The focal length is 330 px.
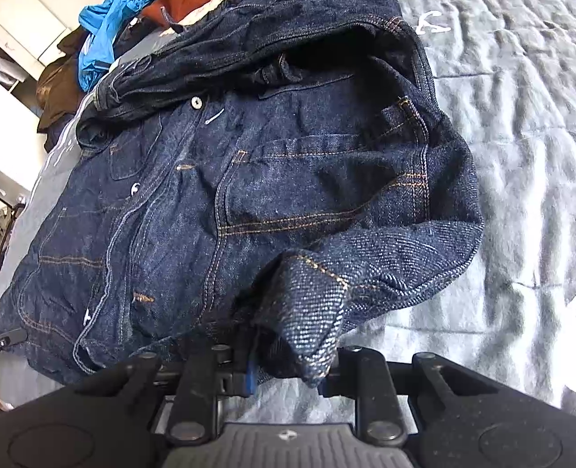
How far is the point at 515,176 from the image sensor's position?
0.194 meters

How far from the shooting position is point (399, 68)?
0.245m

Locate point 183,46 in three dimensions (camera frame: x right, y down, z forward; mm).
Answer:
(-128, -233, 353)

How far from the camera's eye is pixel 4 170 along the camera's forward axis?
1328 mm

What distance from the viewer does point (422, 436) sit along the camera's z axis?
0.051m

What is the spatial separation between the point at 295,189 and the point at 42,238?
40.0cm

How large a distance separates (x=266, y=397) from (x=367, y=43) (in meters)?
0.298

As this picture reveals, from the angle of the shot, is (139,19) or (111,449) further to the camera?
(139,19)

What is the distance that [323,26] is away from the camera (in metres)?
0.267

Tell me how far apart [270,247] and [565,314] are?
20.5 cm

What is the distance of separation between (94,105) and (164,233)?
0.906 feet

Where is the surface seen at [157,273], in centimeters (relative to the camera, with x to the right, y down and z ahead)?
(-11.1, 3.3, 27.0)

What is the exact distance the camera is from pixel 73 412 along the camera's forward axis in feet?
0.173

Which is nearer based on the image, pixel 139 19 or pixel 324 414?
pixel 324 414

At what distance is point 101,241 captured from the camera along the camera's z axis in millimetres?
331

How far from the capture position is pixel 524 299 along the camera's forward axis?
0.522 ft

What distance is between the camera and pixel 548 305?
0.495 feet

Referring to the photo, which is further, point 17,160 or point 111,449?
point 17,160

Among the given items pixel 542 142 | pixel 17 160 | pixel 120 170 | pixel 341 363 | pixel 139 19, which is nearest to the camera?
pixel 341 363

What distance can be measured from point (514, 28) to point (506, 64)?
0.246 feet

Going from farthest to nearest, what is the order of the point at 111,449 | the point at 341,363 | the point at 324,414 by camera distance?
the point at 324,414
the point at 341,363
the point at 111,449

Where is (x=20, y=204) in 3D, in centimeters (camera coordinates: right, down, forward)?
(-162.0, -20.8, 155.9)

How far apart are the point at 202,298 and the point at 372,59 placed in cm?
25.1
